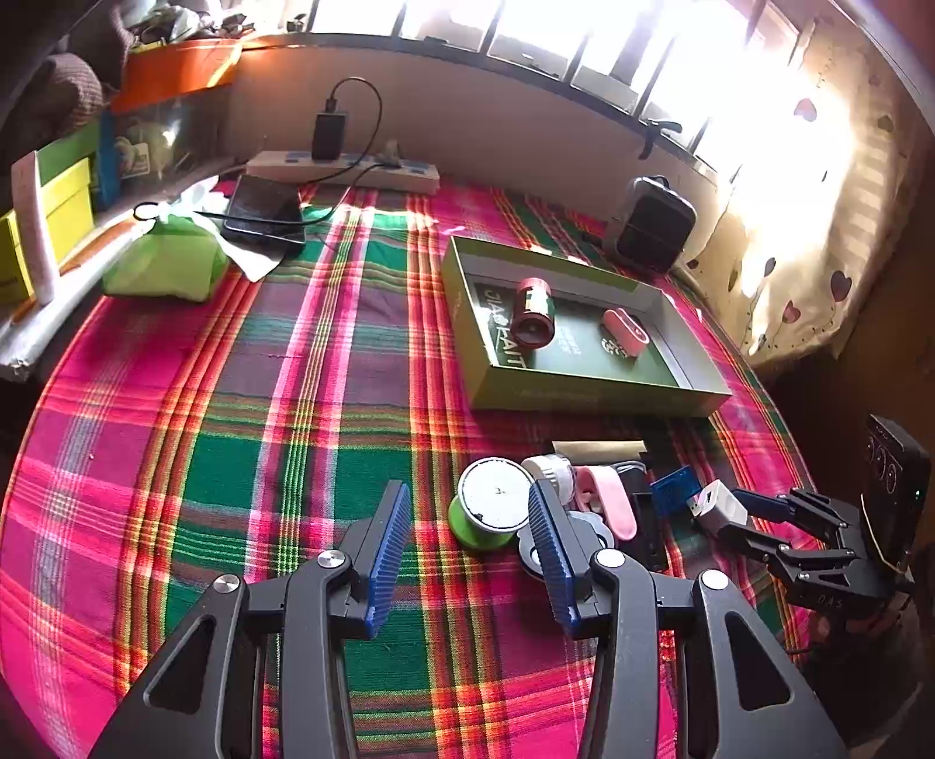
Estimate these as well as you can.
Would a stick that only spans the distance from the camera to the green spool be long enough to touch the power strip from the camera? No.
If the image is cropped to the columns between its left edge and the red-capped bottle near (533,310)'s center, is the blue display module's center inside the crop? No.
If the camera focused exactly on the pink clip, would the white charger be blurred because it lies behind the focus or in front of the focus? In front of the focus.
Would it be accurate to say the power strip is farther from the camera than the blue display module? Yes.
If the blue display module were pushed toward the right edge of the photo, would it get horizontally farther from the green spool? Yes.
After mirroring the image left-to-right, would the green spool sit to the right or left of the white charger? Right.
